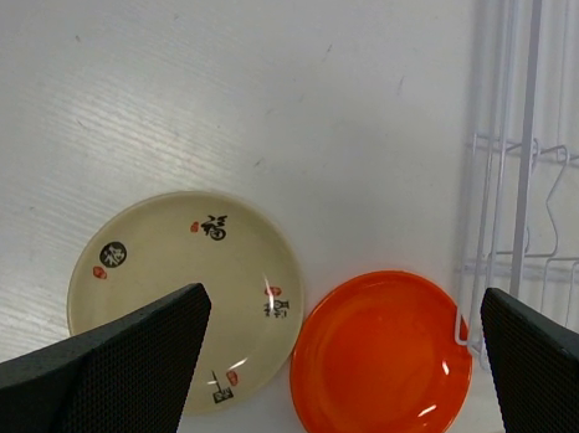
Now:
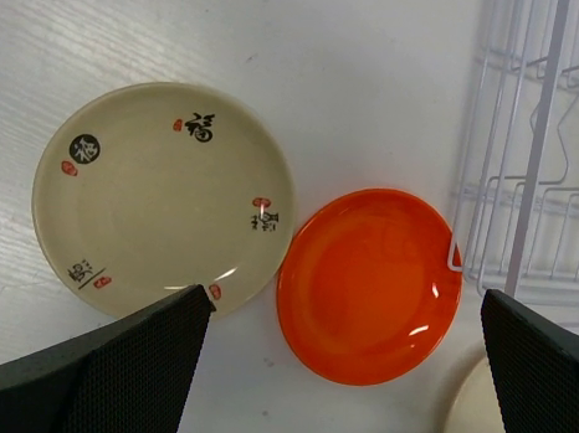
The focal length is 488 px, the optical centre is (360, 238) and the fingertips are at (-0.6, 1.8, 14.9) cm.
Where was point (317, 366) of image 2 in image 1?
out of view
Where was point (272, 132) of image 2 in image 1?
[280, 226]
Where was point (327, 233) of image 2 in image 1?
[337, 314]
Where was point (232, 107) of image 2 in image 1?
[242, 208]
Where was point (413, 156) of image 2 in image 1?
[414, 238]
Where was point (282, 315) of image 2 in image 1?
[296, 397]
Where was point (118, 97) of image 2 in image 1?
[142, 208]
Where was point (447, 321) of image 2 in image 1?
[460, 398]
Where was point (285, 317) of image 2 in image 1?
[299, 398]
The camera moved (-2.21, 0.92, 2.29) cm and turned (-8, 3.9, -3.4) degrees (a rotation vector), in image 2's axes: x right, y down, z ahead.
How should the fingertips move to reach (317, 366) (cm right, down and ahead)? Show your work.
Same point in image 1: out of view, so can't triangulate
Depth by eye ≈ 35.4 cm
Right of the camera = (x - centre x) · depth / focal length = (317 - 360) · 35.4 / 488 = -3.1 cm
Down from the camera = (y - centre y) · depth / focal length = (366 - 238) · 35.4 / 488 = 9.3 cm
Offset = (right, down, depth) - fingertips = (-3.1, 9.3, 35.4) - (-0.6, 1.8, 14.9) = (-2.5, 7.5, 20.5) cm
If I closed now, would that point be between the fingertips? no
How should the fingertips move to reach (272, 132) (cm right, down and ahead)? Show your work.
Same point in image 1: (280, 226)
Lens distortion: small
With the camera's turn undone = (280, 226) rotated by (8, -3.9, 3.4) degrees = (247, 151)
Parallax in x = 247 - 272 = -25 px
Pixels from centre = 247 - 360 = -113 px
Depth = (focal length · move right - pixels from centre · move ahead) / parallax = (488 · (-2.21) - (-113) · 2.29) / (-25) = (-1078.48 - (-258.77)) / (-25) = -819.71 / (-25) = 32.8 cm
Right of the camera = (x - centre x) · depth / focal length = (272 - 360) · 32.8 / 488 = -5.9 cm
Down from the camera = (y - centre y) · depth / focal length = (132 - 238) · 32.8 / 488 = -7.1 cm
Offset = (right, down, depth) - fingertips = (-5.9, -7.1, 32.8) - (-0.6, 1.8, 14.9) = (-5.3, -8.9, 17.9) cm
If I closed now, would that point be between the fingertips? no
